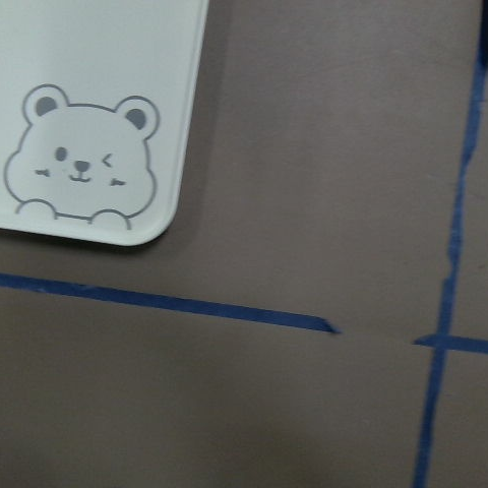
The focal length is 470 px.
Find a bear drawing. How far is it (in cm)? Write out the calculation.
Pixel: (80, 160)
Edges: (19, 146), (149, 165)
Apparent size = sqrt((149 - 19)^2 + (165 - 146)^2) = 131 px
Physical size ≈ 9.9 cm
Depth = focal length * physical size / apparent size = 470 * 9.9 / 131 = 35.5 cm
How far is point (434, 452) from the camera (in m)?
0.34
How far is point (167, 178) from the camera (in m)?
0.35
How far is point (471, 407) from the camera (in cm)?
34.0
